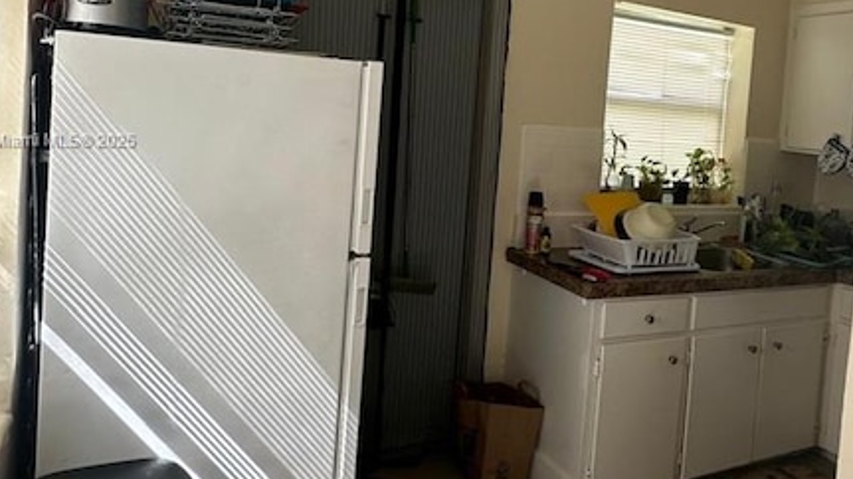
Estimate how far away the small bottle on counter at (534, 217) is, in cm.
282.2
